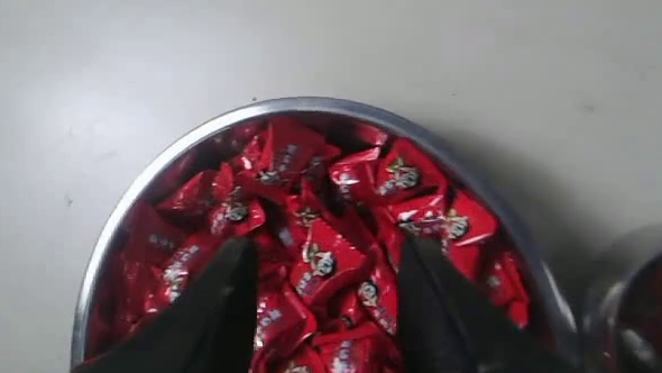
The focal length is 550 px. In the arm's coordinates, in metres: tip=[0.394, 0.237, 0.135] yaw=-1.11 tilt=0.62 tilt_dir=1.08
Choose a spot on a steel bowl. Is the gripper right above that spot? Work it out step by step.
Steel bowl: pixel (159, 178)
Spot straight below the gripper: (448, 241)
Gap right in the picture ≈ -0.141 m
Gap up in the picture ≈ 0.027 m
Picture right, in the arm's axes = (cos(yaw), sin(yaw)) = (cos(-1.11), sin(-1.11)) = (0.445, -0.896)
Picture up, in the arm's axes = (-sin(yaw), cos(yaw)) = (0.896, 0.445)
Move = gap right * picture right + gap up * picture up = -0.141 * (0.445, -0.896) + 0.027 * (0.896, 0.445) = (-0.039, 0.138) m
Goal = tip + move = (0.394, 0.237) + (-0.039, 0.138) = (0.355, 0.375) m
Length of the move = sqrt((-0.039)^2 + 0.138^2) = 0.143 m
Lined up (within 0.02 m)? 0.143 >= 0.02, so no
